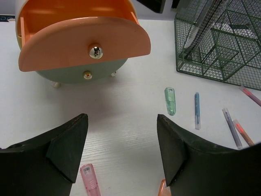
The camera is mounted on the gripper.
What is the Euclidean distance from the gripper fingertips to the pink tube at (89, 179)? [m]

0.239 meters.

